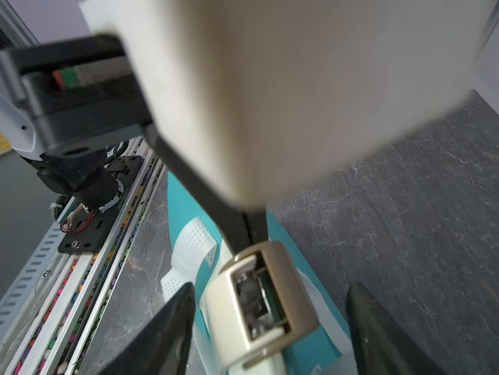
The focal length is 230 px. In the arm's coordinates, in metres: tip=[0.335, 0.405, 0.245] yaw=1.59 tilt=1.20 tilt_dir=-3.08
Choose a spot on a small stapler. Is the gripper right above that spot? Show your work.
Small stapler: pixel (260, 306)
Where the gripper would land: (288, 354)
Error right in the picture ≈ -0.002 m
Error up in the picture ≈ -0.008 m, ignoring height (the point only appears above the landing spot because of the viewpoint)
Picture right, in the arm's axes = (cos(yaw), sin(yaw)) = (cos(1.59), sin(1.59)) = (-0.019, 1.000)
Picture up, in the arm's axes = (-sin(yaw), cos(yaw)) = (-1.000, -0.019)
Move = error right × picture right + error up × picture up = -0.002 × (-0.019, 1.000) + (-0.008) × (-1.000, -0.019) = (0.008, -0.002) m
New position = tip + move = (0.335, 0.405) + (0.008, -0.002) = (0.343, 0.403) m
Distance to move = √(0.008² + (-0.002)²) = 0.008 m
Lined up (within 0.02 m)? 0.008 < 0.02, so yes
